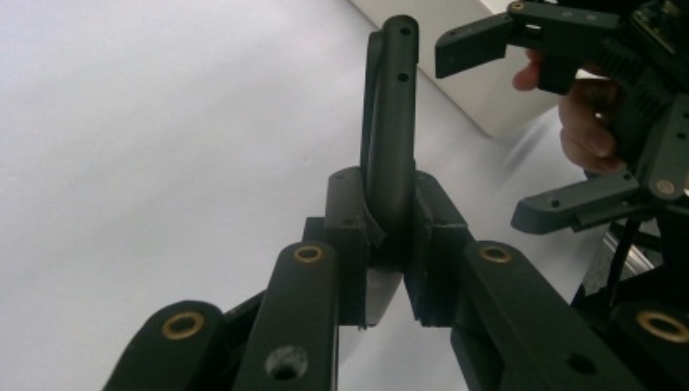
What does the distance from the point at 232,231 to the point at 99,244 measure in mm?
80

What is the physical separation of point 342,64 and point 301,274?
11.78 inches

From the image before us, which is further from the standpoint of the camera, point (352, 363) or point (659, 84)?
point (352, 363)

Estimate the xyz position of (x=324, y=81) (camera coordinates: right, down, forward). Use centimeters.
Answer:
(-1.8, -10.1, 32.1)

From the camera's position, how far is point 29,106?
0.237 m

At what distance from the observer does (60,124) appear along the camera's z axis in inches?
9.42

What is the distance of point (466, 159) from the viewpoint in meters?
0.340

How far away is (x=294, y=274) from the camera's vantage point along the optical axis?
0.067 meters

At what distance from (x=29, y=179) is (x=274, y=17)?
0.228 m

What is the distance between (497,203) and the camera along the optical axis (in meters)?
0.334

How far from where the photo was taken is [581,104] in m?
0.216

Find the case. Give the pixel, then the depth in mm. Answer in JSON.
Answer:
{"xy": [391, 119], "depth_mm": 96}

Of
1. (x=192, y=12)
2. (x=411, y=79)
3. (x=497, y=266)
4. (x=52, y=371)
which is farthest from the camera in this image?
(x=192, y=12)

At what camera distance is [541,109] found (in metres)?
0.304

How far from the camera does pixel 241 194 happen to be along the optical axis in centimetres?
26.2

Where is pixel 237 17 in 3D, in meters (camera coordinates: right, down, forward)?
(-0.094, -0.156, 0.315)

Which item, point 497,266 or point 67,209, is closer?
point 497,266
